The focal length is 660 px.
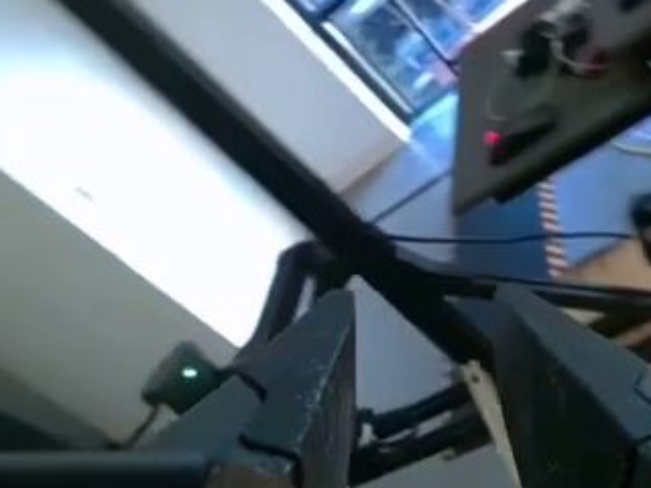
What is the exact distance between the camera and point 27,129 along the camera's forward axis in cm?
306.9

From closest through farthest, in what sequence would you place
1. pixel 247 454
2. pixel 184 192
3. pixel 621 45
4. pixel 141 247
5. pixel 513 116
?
pixel 247 454
pixel 621 45
pixel 513 116
pixel 141 247
pixel 184 192

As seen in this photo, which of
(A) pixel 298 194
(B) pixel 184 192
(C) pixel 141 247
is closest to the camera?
(A) pixel 298 194

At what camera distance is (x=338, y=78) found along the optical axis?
3.707 m

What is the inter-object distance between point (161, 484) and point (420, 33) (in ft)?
12.484

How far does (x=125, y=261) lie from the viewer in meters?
3.114

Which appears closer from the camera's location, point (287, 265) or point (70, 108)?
point (287, 265)

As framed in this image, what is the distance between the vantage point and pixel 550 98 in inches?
40.51

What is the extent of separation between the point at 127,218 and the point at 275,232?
0.955 metres

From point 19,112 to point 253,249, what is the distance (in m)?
1.360

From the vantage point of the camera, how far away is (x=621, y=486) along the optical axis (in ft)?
0.209

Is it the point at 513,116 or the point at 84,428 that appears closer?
the point at 513,116

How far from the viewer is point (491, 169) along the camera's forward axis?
1027 millimetres

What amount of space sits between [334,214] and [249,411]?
0.542 m

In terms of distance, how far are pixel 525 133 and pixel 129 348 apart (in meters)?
2.835

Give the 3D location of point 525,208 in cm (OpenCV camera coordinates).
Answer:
(31.4, -5.6, 101.2)

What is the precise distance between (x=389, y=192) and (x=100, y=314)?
64.74 inches

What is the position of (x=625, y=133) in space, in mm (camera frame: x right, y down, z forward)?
(418, -154, 885)

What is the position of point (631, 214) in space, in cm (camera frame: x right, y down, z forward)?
(20.4, -2.0, 42.5)

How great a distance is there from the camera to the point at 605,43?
0.920 metres

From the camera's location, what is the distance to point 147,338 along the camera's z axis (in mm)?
3358

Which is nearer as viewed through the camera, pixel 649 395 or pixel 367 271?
pixel 649 395

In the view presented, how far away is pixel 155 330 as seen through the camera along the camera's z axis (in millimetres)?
3326
